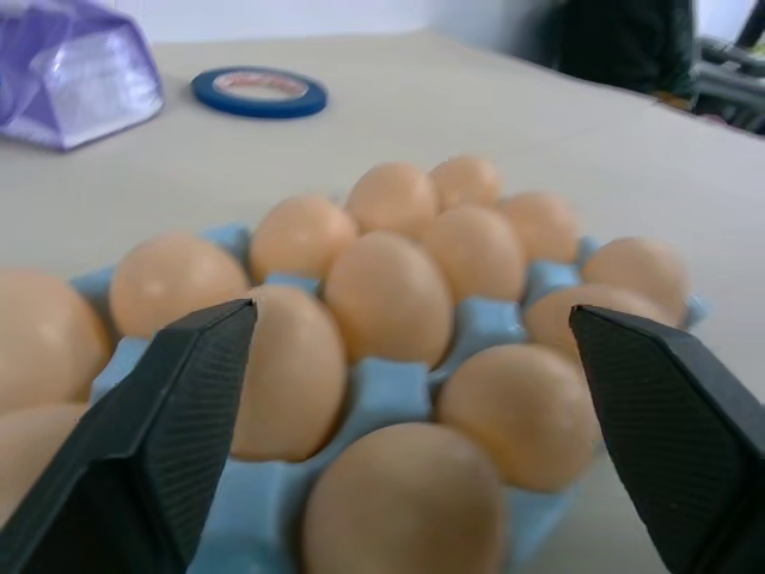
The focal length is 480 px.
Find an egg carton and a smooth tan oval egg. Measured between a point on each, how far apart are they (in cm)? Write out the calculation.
Egg carton: pixel (251, 535), depth: about 10.0 cm
Smooth tan oval egg: pixel (408, 502), depth: about 9.4 cm
Difference across the image: about 3.4 cm
Depth difference = 10.0 - 9.4 = 0.6 cm
Straight-line distance = sqrt(difference across the image^2 + depth difference^2) = sqrt(3.4^2 + 0.6^2) = 3.5 cm
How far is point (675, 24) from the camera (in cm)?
89.2
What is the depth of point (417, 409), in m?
0.129
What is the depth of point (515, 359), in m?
0.128
